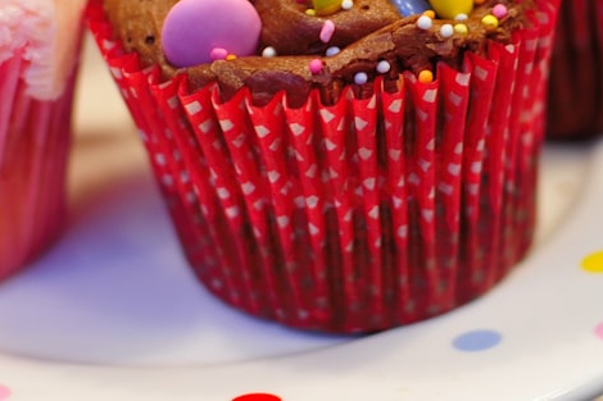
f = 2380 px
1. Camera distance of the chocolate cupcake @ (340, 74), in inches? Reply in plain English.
It's 14.0 in away.
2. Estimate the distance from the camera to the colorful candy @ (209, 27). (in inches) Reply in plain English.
Looks like 14.2 in.
